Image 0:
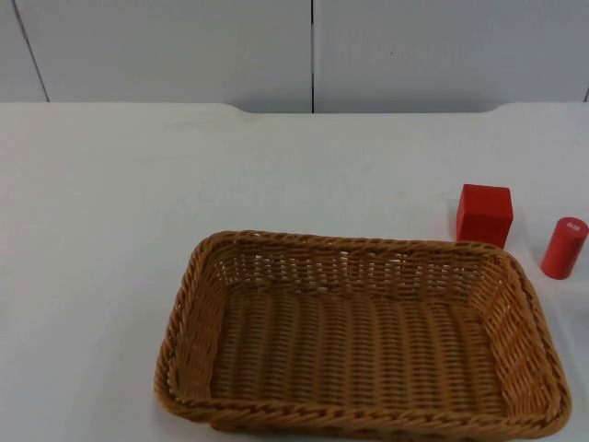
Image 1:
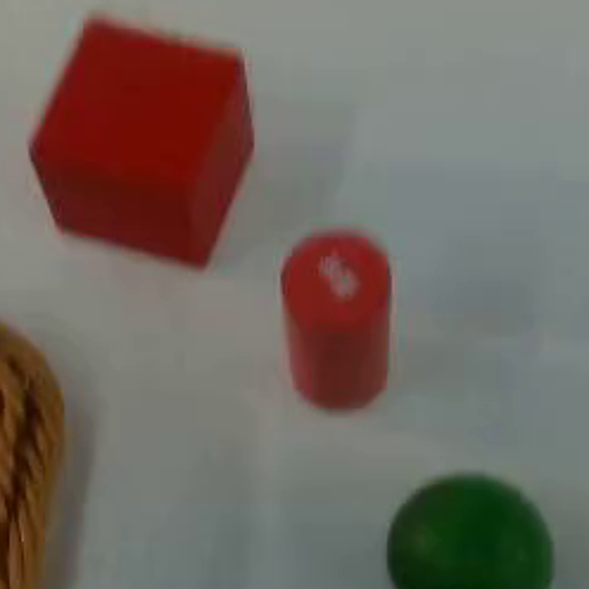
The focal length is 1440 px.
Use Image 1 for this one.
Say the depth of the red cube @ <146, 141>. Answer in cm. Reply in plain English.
40.6 centimeters, roughly.
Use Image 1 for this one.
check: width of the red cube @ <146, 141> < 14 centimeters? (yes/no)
yes
